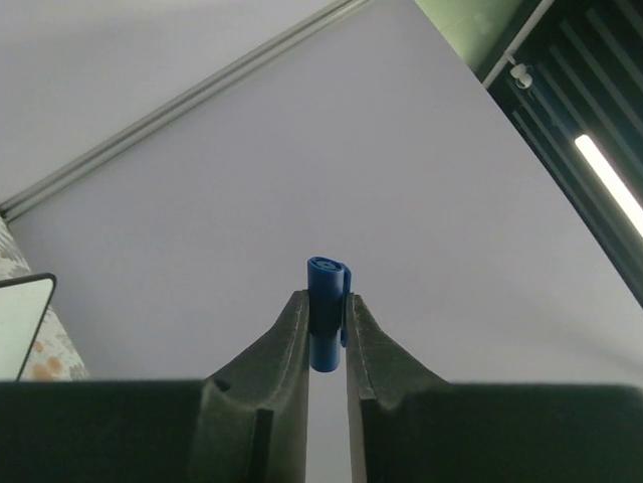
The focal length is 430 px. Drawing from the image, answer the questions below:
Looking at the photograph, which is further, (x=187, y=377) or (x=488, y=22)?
(x=488, y=22)

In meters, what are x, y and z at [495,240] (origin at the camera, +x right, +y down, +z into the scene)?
(0.353, -0.001, 0.860)

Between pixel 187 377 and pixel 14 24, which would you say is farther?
pixel 187 377

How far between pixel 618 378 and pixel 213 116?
3.195ft

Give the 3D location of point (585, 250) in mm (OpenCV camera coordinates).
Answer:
(536, 17, 853)

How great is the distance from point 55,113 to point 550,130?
3059 mm

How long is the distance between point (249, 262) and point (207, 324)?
147 mm

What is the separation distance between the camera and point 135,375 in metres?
0.844

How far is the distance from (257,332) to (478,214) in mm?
502

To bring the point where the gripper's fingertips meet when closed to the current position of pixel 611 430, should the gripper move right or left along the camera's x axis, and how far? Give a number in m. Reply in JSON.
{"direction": "right", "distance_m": 0.018}

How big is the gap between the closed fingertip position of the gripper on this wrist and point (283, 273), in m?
0.720

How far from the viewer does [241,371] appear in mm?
80

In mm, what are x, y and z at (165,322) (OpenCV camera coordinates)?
(-306, 159, 857)

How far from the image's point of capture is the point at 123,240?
0.880 meters

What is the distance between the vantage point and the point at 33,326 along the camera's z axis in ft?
1.524

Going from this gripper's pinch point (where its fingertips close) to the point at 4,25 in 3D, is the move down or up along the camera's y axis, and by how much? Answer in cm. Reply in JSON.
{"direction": "up", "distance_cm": 29.1}

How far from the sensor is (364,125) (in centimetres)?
89.5

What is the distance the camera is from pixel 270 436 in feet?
0.166

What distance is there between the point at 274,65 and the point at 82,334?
0.665 meters

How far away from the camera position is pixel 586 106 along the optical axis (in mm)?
2690

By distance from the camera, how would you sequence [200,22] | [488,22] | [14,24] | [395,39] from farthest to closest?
[488,22] > [395,39] > [200,22] > [14,24]

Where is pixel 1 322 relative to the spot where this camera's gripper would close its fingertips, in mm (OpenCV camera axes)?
(-301, 55, 259)

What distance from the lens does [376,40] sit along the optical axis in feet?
3.003

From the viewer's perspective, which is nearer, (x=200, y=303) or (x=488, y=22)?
(x=200, y=303)

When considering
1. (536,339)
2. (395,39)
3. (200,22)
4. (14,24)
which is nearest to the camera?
(14,24)

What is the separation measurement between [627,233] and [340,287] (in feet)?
11.123

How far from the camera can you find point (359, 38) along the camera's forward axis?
3.007 feet
